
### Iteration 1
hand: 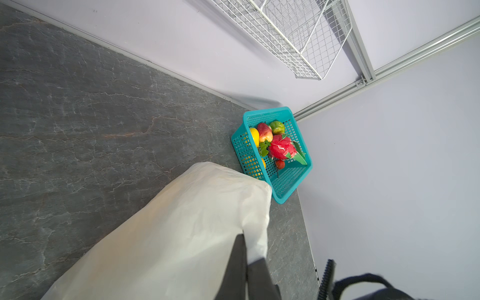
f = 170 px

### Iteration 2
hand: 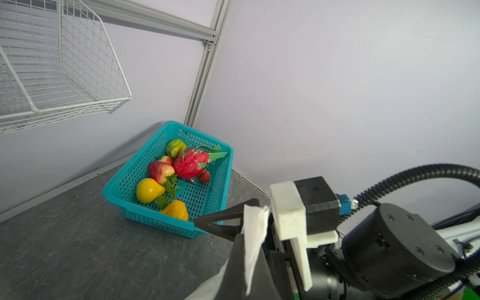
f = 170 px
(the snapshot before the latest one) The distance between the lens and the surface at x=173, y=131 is 420 millimeters.
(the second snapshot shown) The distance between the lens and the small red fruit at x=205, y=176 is 590 millimeters.
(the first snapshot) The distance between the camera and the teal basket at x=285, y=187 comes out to 546 millimeters.
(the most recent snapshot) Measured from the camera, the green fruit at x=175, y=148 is 576 millimeters away.
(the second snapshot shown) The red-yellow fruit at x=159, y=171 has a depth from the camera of 476 millimeters.
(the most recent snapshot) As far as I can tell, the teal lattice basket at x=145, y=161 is 479 millimeters from the camera.
